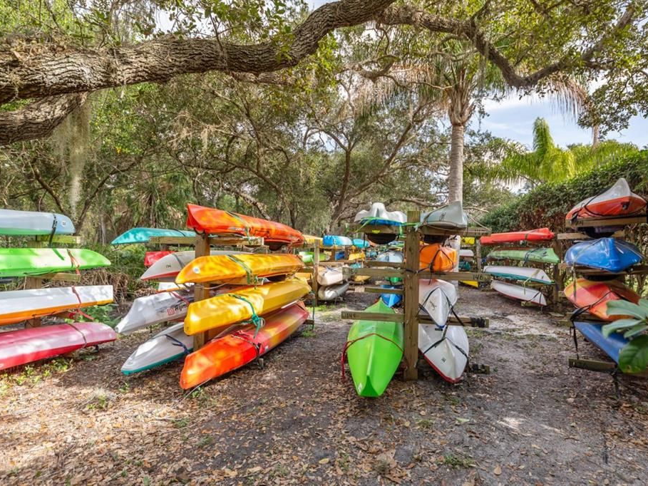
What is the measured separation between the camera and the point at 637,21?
4.89m

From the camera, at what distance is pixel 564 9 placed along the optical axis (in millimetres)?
4733

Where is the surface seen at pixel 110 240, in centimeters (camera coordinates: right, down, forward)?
(-1122, -13, 1733)

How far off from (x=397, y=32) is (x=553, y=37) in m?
2.92

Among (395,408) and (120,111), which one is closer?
(395,408)

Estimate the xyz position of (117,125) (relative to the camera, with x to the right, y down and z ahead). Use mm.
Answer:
(-5651, -3250, 9050)

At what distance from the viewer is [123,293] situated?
8.41 meters

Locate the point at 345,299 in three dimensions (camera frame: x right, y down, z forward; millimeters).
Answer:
(632, 1622, 9098)

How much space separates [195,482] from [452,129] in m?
8.35

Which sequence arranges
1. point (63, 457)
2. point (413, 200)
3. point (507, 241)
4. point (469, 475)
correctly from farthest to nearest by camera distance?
point (413, 200) → point (507, 241) → point (63, 457) → point (469, 475)

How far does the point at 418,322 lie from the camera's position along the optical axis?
358 centimetres

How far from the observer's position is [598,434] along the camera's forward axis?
2.53 m

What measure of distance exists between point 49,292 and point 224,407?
289 cm

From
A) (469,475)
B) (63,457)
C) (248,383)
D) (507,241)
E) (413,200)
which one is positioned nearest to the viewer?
(469,475)

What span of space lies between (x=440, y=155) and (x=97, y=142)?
1147cm

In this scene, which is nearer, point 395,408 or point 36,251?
point 395,408

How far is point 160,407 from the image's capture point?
3262mm

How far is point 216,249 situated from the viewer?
21.5 ft

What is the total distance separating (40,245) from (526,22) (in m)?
8.33

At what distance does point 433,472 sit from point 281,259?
12.7 ft

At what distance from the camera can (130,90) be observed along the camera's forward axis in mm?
8585

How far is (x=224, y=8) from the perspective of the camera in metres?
3.68

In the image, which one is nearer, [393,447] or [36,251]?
[393,447]
